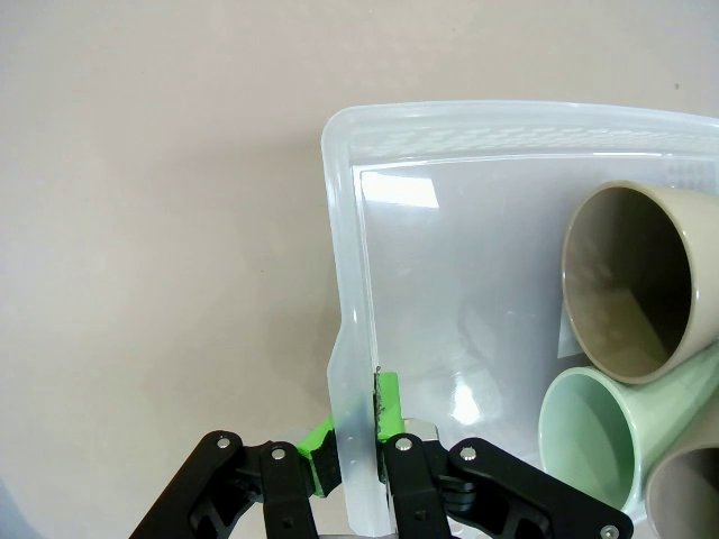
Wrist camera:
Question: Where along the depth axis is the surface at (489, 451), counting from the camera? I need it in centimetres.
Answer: 9.8 centimetres

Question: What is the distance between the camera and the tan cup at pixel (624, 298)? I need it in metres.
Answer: 0.174 metres

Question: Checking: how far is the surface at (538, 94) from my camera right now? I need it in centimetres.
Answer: 19.5 centimetres

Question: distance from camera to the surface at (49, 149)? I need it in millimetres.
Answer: 212 millimetres

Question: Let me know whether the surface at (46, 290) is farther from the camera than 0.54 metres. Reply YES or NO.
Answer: NO

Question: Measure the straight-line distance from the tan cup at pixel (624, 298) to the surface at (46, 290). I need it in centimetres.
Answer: 36.8 centimetres

